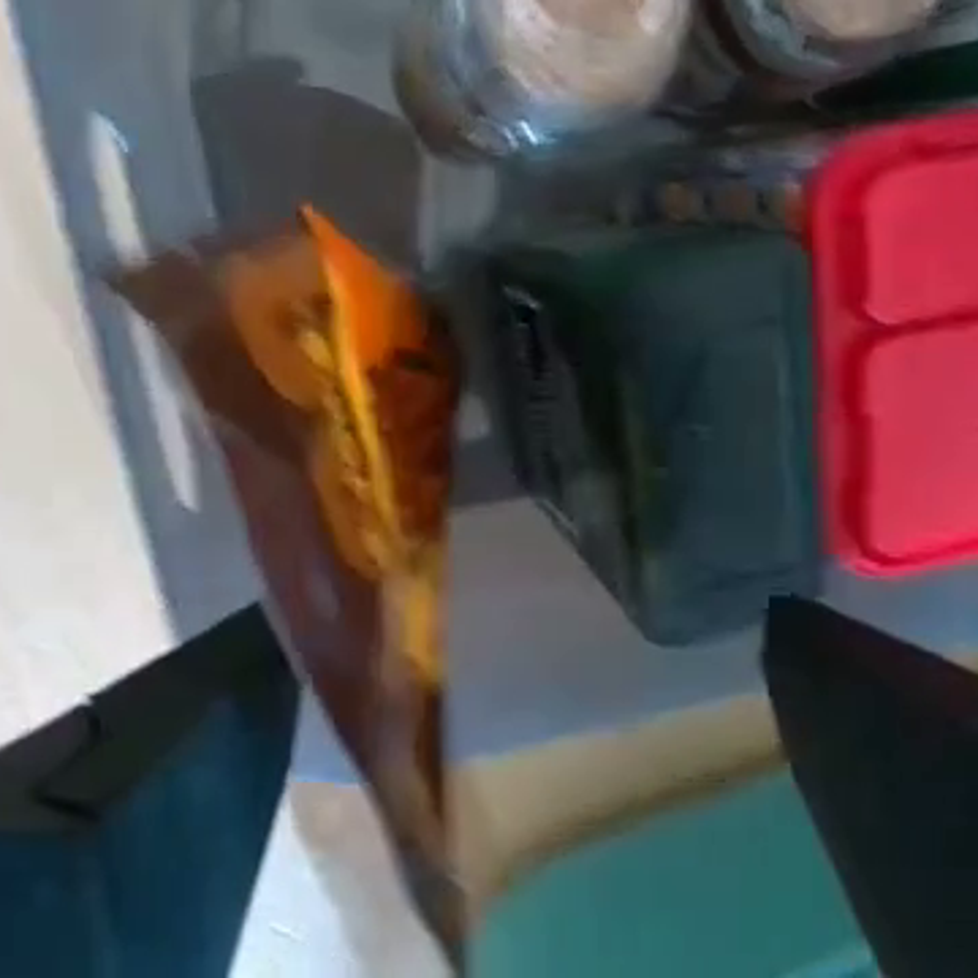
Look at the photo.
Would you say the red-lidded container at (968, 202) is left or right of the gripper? It's right for the red-lidded container.
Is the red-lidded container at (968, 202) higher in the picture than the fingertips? Yes.
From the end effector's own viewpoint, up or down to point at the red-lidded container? I'd say up.
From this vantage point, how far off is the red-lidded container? 11.8 cm from the camera.
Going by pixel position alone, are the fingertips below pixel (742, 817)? No.
